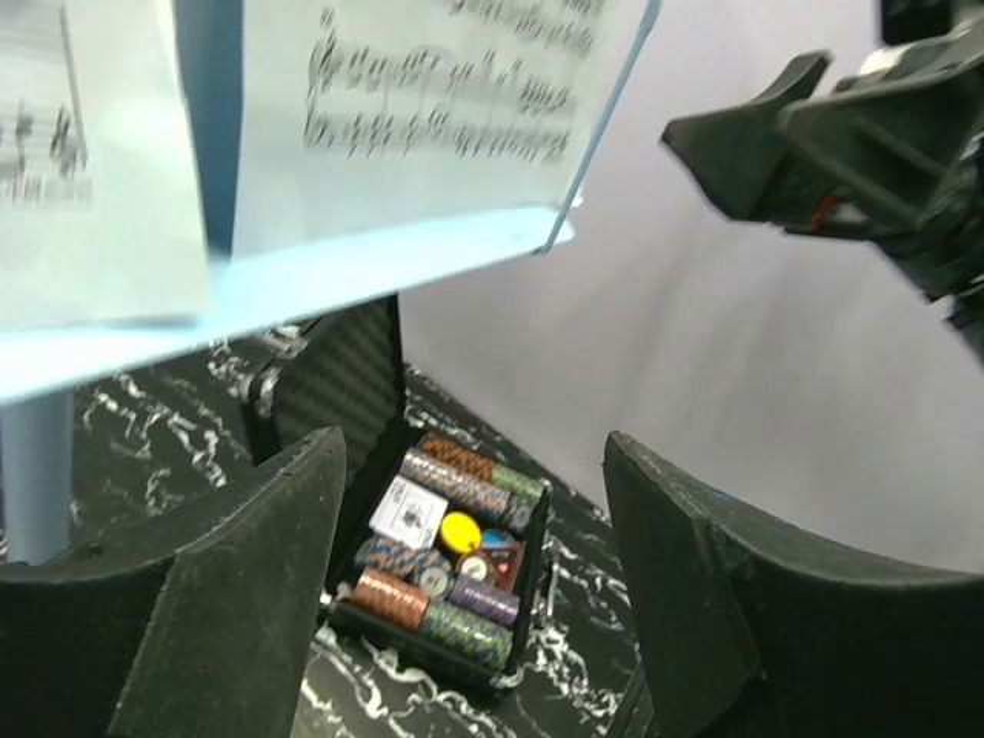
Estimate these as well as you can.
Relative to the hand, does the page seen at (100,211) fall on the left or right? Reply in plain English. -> For alignment with the page seen at (100,211), the direction of travel is left.
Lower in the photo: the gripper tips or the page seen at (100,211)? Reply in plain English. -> In the photo, the gripper tips appear lower than the page seen at (100,211).
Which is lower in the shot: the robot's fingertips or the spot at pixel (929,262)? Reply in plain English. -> In the shot, the robot's fingertips appear lower than the spot at pixel (929,262).
